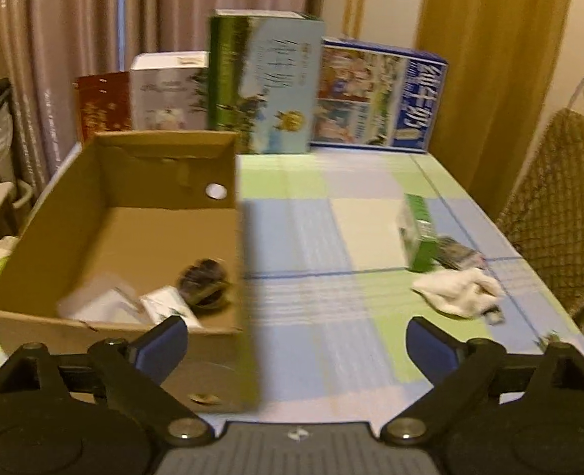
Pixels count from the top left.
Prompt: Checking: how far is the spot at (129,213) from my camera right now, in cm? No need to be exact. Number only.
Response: 54

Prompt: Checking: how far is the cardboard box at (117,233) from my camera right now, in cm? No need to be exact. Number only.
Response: 50

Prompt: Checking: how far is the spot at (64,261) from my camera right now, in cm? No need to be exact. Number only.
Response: 38

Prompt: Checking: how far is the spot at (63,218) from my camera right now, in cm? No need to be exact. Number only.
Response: 38

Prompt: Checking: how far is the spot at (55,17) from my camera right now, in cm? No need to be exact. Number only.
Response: 112

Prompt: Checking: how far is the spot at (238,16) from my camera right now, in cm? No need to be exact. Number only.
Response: 54

